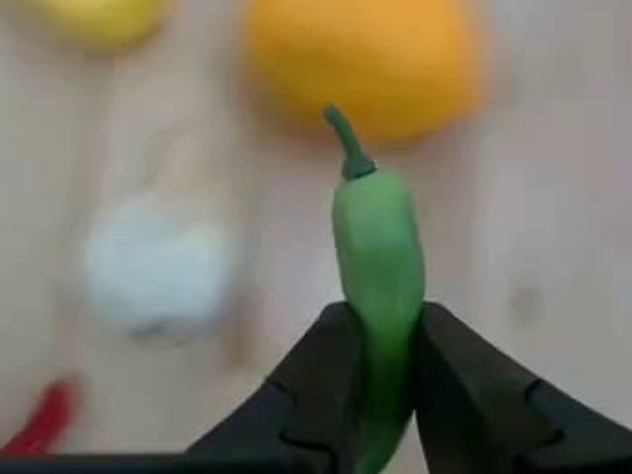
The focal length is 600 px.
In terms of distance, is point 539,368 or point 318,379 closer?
point 318,379

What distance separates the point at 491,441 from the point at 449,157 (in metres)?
0.158

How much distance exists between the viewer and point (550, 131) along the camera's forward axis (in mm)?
223

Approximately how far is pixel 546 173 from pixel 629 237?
0.040 meters

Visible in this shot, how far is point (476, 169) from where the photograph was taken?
0.696 feet

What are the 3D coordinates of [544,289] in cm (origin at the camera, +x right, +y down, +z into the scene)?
(8.1, 1.8, 20.9)

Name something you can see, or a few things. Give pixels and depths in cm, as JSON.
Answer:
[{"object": "green chilli", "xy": [377, 263], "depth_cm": 9.9}]

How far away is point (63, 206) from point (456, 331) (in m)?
0.133

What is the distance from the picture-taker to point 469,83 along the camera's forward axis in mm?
181

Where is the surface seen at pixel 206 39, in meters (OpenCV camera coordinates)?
(-0.036, -0.066, 0.200)

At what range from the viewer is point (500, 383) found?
73 millimetres

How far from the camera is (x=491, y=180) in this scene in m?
0.212

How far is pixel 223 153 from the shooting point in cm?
19.3

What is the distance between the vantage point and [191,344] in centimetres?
17.9

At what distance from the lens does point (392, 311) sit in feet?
0.324

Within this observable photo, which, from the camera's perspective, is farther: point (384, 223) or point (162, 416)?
point (162, 416)

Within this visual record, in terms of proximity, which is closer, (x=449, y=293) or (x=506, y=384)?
(x=506, y=384)

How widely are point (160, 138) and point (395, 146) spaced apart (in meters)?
0.079
